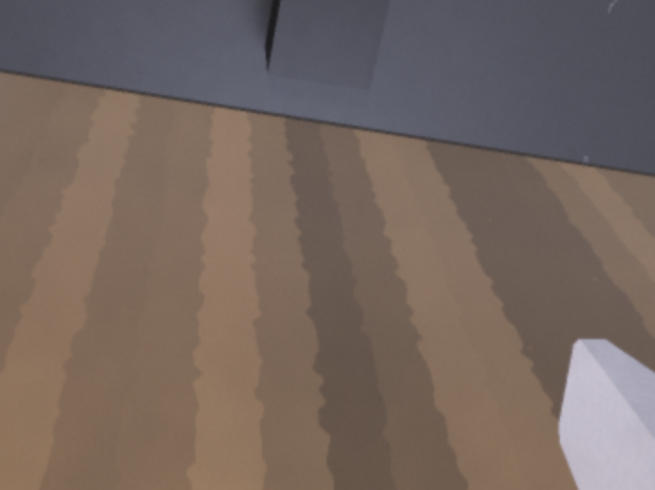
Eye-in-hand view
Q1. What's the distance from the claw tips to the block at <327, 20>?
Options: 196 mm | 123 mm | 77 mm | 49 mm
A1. 196 mm

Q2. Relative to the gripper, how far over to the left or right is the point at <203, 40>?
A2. 9 mm to the left

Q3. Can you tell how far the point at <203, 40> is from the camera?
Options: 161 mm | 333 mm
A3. 333 mm

